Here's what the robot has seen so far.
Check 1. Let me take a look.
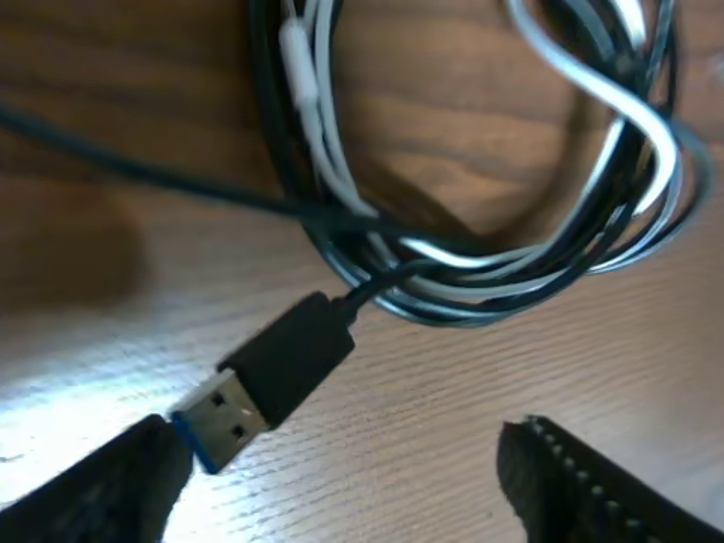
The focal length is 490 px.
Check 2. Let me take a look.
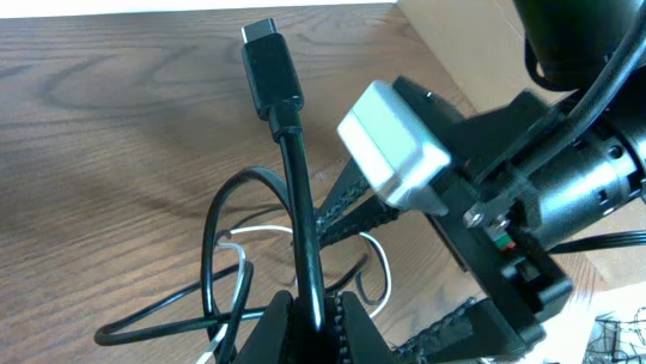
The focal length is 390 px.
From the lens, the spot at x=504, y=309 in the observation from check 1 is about 16.0 cm away.
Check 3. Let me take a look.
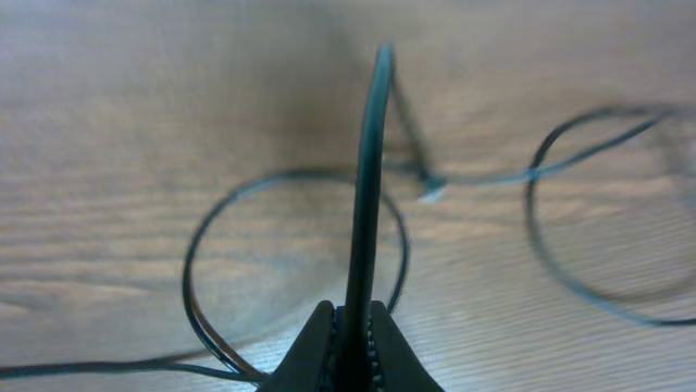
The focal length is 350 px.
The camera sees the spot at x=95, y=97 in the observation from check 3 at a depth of 25.9 cm.
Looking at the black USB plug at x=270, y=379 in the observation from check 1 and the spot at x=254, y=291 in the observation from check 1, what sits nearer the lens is the black USB plug at x=270, y=379 in the observation from check 1.
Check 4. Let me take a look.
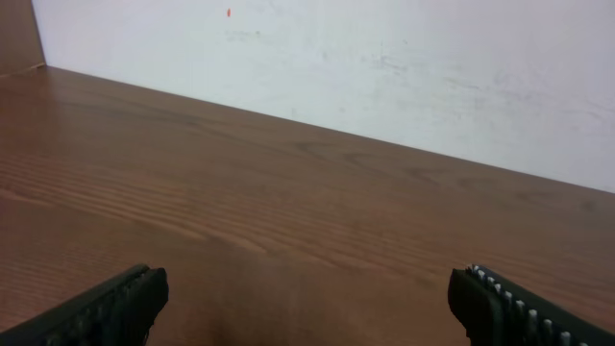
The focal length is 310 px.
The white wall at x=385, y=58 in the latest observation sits 55.0 cm from the camera.
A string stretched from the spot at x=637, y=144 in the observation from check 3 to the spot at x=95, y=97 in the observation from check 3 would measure 43.6 cm.
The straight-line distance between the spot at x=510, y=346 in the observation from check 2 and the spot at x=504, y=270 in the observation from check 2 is 2.8 cm.
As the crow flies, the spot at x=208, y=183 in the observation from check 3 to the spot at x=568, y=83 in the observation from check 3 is 30.6 cm.
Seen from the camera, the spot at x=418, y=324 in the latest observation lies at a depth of 28.4 cm.
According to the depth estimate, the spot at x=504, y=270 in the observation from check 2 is 15.5 cm from the camera.
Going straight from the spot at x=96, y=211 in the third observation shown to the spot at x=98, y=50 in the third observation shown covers 12.3 cm.
